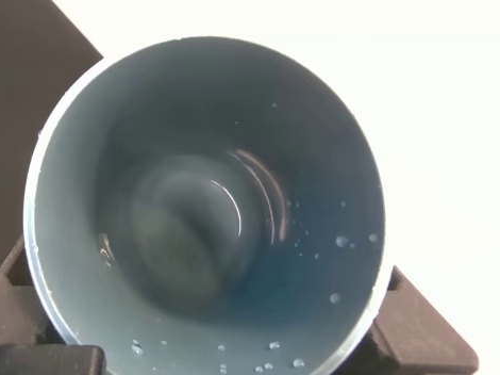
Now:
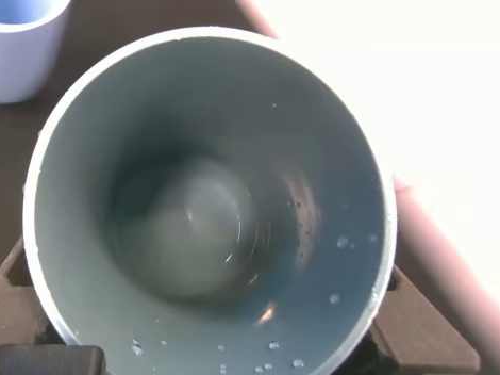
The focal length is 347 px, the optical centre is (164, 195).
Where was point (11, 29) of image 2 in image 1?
out of view
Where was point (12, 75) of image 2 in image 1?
out of view
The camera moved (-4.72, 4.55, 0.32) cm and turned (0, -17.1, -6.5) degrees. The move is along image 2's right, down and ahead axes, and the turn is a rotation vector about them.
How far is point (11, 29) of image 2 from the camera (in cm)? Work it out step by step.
In image 1: out of view, so can't triangulate
Estimated depth ≈ 17.6 cm
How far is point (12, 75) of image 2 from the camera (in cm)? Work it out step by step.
In image 1: out of view, so can't triangulate
Estimated depth ≈ 22.0 cm
